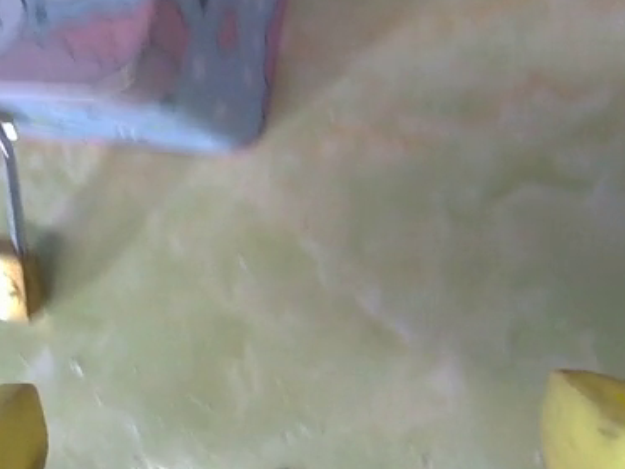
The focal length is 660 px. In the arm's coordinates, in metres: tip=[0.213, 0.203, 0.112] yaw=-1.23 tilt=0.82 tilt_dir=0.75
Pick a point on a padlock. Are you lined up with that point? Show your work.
Padlock: at (2, 275)
Spot straight below the gripper: (437, 380)
Error right in the image ≈ -0.147 m
Error up in the image ≈ 0.036 m
Image right, in the arm's axes = (cos(yaw), sin(yaw)) = (cos(-1.23), sin(-1.23)) = (0.334, -0.942)
Image up, in the arm's axes = (-sin(yaw), cos(yaw)) = (0.942, 0.334)
Move = error right × image right + error up × image up = -0.147 × (0.334, -0.942) + 0.036 × (0.942, 0.334) = (-0.015, 0.150) m
New position = tip + move = (0.213, 0.203) + (-0.015, 0.150) = (0.198, 0.353) m
Length of the move = √((-0.015)² + 0.150²) = 0.151 m
Lined up (within 0.02 m)? 0.151 ≥ 0.02, so no
